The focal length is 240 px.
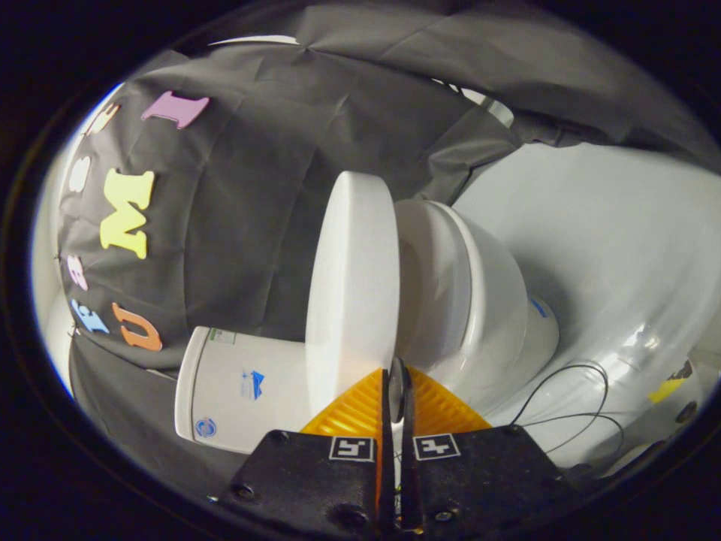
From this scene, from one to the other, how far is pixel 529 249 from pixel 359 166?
0.724 metres

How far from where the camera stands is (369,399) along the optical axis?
0.334 feet

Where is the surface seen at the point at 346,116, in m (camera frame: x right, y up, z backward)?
(-0.079, 0.668, -0.741)

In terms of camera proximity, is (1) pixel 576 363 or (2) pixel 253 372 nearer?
(1) pixel 576 363

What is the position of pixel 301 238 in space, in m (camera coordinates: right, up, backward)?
(-0.254, 0.155, -1.007)

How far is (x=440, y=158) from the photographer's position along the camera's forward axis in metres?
0.865

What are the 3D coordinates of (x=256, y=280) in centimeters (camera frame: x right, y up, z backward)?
(-47.4, -5.0, -102.5)

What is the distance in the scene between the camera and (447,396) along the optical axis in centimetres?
9.7

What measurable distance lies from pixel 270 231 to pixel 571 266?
1013 millimetres

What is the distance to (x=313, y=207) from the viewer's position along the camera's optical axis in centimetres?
95.3

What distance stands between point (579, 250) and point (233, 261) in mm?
1166

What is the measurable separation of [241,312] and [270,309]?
15.4 centimetres

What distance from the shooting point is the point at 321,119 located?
2.415 feet

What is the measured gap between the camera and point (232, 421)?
325 millimetres

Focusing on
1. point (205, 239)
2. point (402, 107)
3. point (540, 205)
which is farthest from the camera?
point (205, 239)

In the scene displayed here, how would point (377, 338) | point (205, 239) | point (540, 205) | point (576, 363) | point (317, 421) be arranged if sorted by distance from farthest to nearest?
point (205, 239) → point (540, 205) → point (576, 363) → point (377, 338) → point (317, 421)

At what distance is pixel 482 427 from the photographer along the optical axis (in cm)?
6.8

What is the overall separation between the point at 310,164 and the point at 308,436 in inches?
38.38

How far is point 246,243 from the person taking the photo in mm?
932

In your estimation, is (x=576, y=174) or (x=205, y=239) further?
(x=205, y=239)

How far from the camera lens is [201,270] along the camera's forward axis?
2.957 feet

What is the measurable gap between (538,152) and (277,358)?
100.0cm

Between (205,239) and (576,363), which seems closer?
(576,363)
